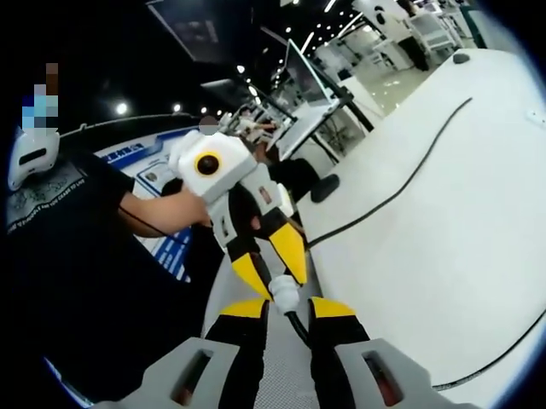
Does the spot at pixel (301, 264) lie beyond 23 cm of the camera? no
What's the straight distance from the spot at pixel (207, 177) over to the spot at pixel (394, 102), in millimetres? 2925 mm
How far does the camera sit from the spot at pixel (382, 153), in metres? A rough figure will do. 0.39 m
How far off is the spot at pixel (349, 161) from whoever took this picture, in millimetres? 496 mm
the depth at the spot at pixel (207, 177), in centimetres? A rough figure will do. 16 cm
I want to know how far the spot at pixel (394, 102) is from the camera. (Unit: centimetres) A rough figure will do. 191 cm
